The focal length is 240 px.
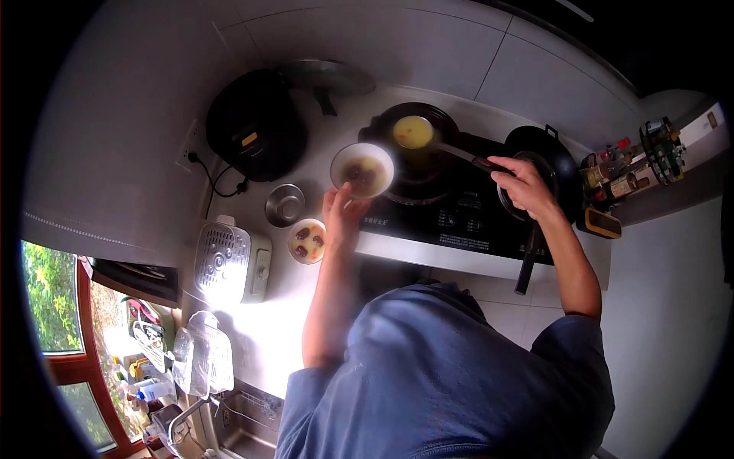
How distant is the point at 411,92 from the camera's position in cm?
71.7

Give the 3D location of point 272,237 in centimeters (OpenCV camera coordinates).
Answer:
(-35.9, 3.0, 69.6)

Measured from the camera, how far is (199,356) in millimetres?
590

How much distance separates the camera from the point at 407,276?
1.434 m

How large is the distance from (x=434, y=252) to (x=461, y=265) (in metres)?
0.116

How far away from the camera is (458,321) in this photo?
0.316 metres

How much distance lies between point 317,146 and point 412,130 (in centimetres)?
40.5

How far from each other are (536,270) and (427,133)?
1643mm

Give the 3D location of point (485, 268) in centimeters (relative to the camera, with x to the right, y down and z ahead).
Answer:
(35.7, 14.3, 77.1)

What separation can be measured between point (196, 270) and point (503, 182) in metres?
0.854

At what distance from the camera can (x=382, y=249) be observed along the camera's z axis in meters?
0.663

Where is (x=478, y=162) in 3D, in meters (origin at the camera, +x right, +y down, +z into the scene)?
(0.175, -0.121, 0.400)

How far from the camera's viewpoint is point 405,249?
67.8 cm

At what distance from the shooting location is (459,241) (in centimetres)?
69.6

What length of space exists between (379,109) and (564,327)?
2.668 feet

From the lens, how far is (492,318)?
4.909ft

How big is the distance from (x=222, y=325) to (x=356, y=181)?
2.309 feet

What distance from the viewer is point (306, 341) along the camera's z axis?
1.251 ft
